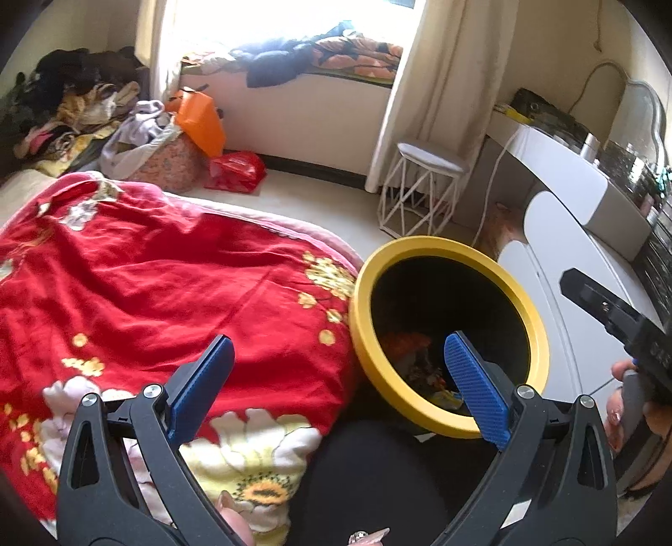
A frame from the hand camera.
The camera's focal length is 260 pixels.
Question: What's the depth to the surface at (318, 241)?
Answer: 13.7 inches.

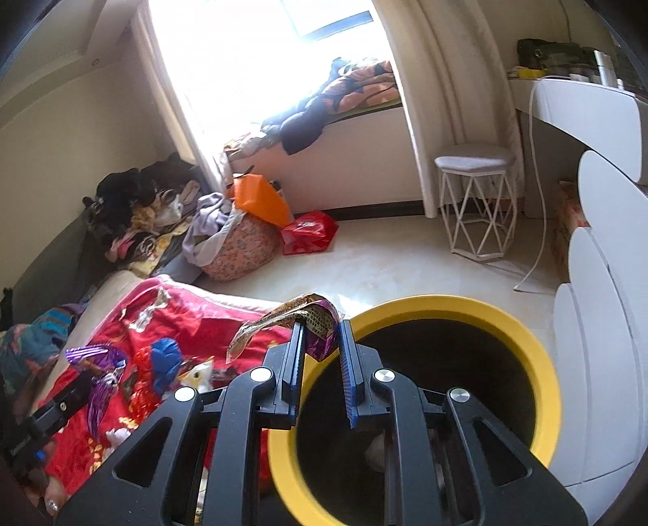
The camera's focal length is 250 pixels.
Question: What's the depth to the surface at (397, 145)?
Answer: 45.4 inches.

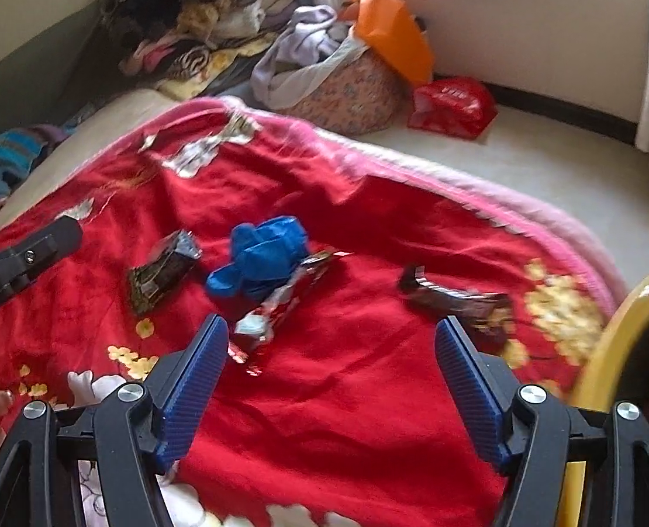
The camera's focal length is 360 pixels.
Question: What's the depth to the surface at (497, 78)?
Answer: 48.2 inches.

